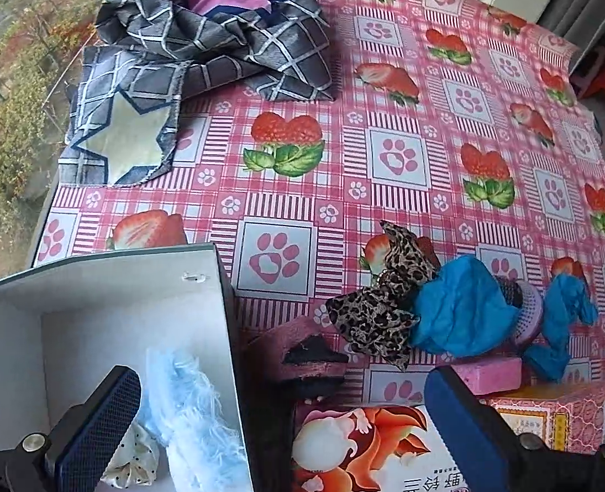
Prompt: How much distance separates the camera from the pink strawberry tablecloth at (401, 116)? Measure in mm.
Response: 376mm

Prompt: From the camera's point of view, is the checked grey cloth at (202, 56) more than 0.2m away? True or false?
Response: true

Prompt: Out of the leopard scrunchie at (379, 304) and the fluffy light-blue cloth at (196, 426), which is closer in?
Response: the fluffy light-blue cloth

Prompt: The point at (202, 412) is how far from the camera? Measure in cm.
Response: 20.7cm

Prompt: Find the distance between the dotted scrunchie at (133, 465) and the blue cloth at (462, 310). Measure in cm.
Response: 28.8cm

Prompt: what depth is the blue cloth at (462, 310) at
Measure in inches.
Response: 9.2in

